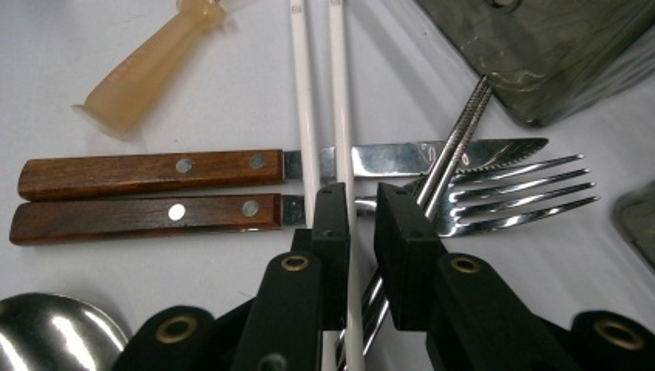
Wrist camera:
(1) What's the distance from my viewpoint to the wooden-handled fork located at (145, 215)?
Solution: The depth is 0.118 metres.
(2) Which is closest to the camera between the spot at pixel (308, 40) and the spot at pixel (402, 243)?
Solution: Looks like the spot at pixel (402, 243).
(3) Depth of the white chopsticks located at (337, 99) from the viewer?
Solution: Somewhere near 0.142 metres.
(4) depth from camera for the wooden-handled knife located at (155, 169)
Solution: About 0.124 metres from the camera.
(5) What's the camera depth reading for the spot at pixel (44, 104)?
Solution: About 0.154 metres from the camera.
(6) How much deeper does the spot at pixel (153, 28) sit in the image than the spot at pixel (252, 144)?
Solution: Looks like 0.030 metres.
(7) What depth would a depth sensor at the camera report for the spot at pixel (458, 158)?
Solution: It's roughly 0.130 metres from the lens.
